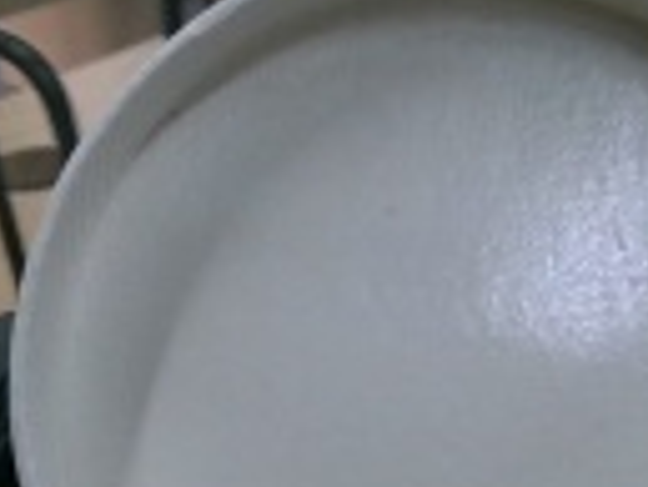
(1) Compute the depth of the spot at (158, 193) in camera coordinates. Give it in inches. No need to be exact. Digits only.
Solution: 3
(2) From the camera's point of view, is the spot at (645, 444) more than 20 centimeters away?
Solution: No
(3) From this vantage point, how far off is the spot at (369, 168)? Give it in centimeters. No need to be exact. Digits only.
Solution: 9
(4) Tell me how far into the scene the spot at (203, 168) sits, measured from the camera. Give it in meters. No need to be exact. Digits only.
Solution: 0.09
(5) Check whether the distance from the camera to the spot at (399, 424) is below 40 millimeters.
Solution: No
